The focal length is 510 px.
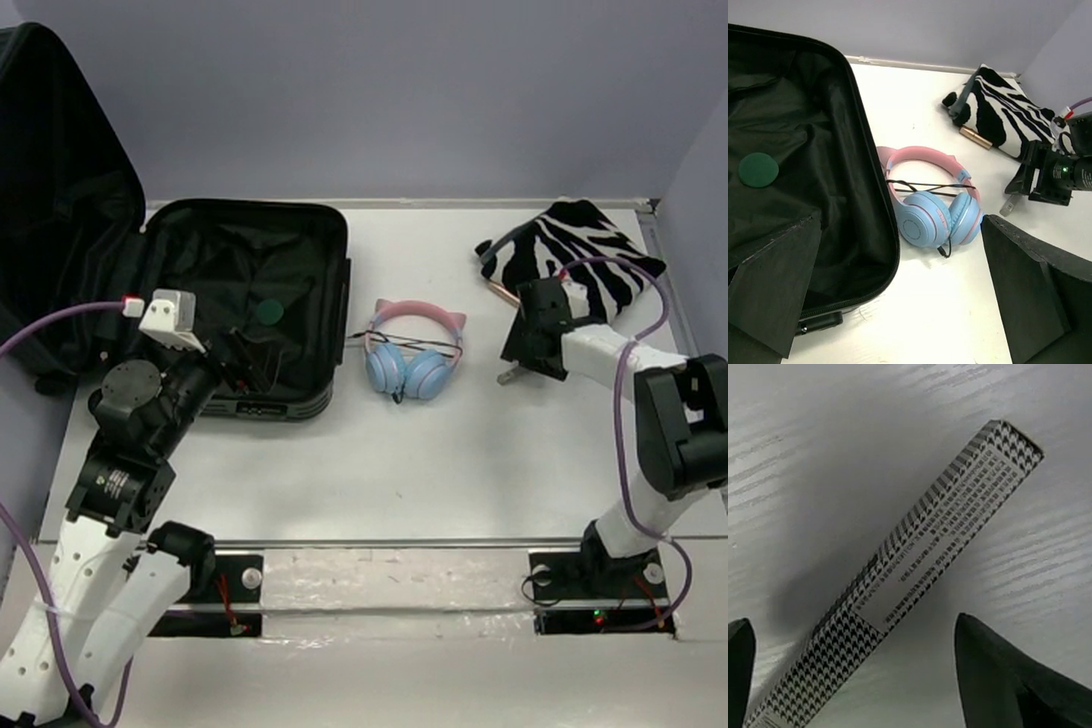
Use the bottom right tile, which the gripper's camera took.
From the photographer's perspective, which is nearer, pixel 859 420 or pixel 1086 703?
pixel 1086 703

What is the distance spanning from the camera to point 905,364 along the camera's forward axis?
0.475ft

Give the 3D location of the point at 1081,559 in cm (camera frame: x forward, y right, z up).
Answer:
(16.1, 5.3, -0.4)

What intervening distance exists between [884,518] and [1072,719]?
0.092m

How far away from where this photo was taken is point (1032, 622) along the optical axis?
16.5cm

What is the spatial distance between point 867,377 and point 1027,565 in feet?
0.243

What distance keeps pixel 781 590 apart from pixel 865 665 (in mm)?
37

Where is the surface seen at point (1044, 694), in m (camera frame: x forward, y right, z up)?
(0.089, 0.023, -0.026)

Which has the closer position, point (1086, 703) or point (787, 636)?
point (1086, 703)

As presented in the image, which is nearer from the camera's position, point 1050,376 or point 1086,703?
point 1086,703

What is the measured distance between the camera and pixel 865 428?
0.148 meters

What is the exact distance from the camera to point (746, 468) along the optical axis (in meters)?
0.149

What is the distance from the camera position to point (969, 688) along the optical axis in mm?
134

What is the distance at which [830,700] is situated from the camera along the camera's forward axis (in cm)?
16.7

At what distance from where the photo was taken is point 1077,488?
6.12 inches

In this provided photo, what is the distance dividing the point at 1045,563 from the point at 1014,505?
0.021 m

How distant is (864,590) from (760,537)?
36 millimetres

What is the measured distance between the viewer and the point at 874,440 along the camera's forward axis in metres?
0.149

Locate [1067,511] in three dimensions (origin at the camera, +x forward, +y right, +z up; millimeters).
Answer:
(157, 47, 10)

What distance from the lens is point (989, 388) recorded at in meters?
0.148

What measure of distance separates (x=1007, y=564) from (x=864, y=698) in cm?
6.5
